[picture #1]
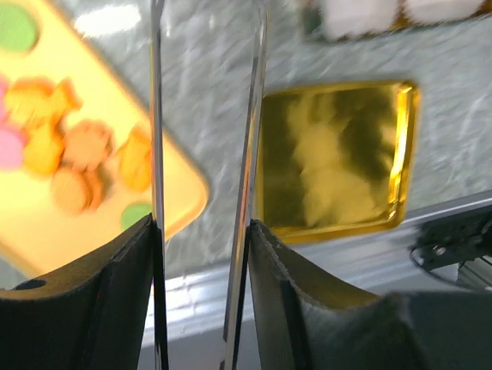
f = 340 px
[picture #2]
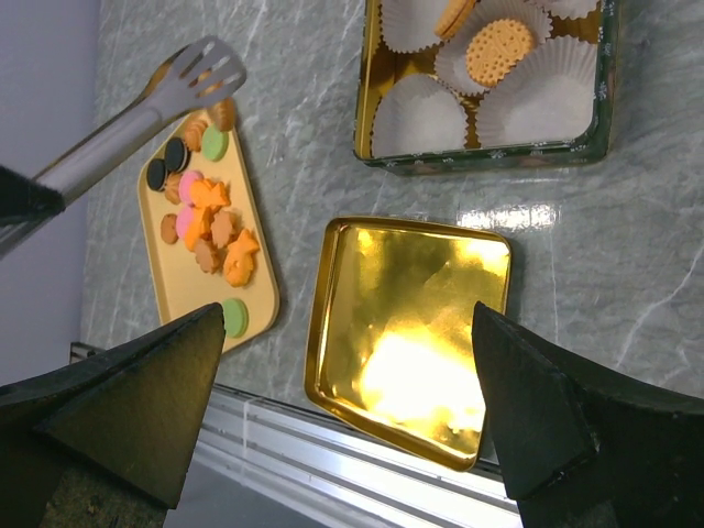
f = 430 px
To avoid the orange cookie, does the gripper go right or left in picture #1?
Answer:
Right
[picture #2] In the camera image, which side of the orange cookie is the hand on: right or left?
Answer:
Left
